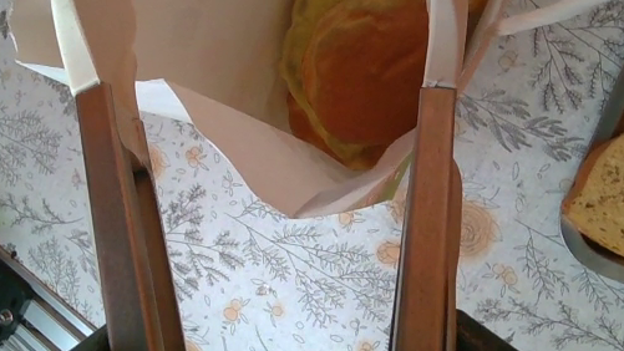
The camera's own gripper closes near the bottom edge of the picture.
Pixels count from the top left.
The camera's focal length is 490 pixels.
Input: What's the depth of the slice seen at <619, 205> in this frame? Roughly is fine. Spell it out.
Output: thirty centimetres
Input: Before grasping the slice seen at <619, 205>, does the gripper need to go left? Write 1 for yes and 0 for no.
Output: 0
